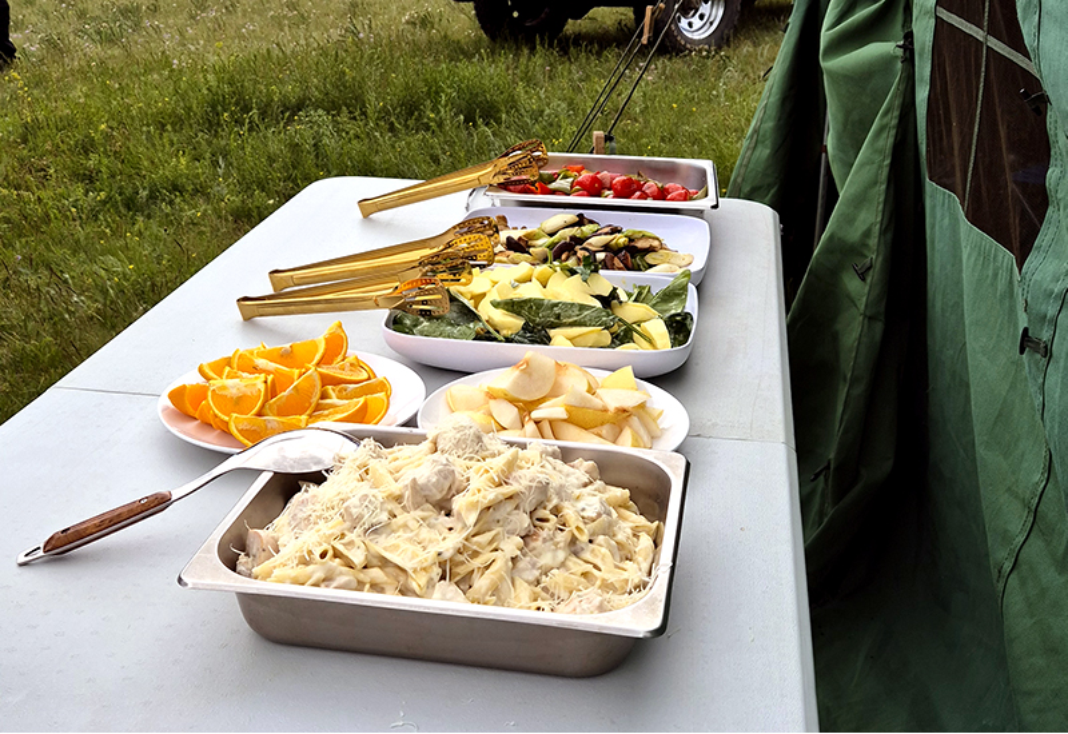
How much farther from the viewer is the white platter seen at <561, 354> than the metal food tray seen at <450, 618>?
About 16.3 inches.
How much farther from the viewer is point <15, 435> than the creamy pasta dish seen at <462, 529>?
About 11.4 inches.
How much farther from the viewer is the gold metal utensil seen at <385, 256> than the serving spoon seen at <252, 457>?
About 16.5 inches.
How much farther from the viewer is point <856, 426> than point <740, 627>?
About 30.7 inches.
